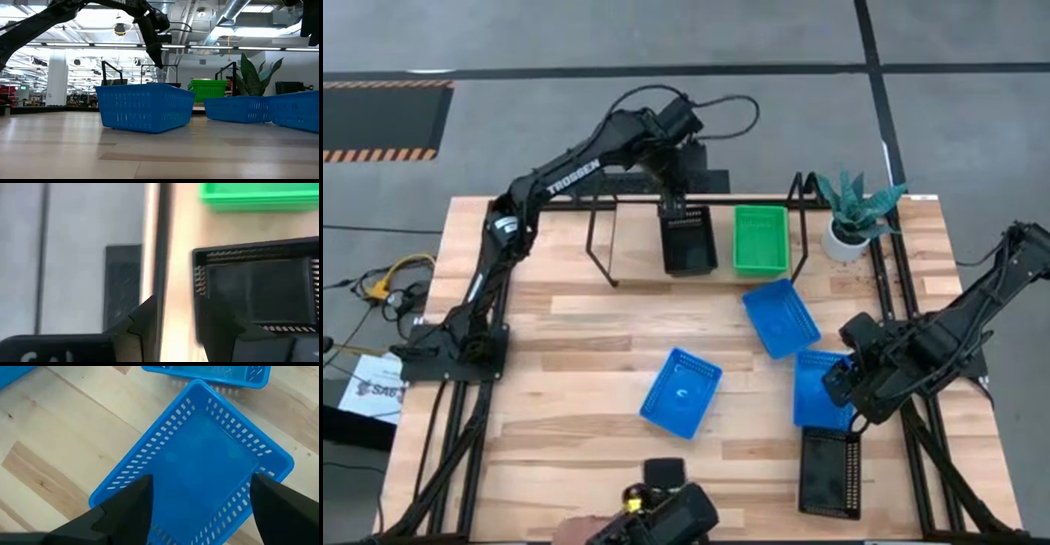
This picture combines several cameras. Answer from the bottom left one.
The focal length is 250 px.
Work out how far the blue basket located at (196, 467) is from the camera's viewpoint. Report lengths in cm. Format: JSON
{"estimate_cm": 27.1}
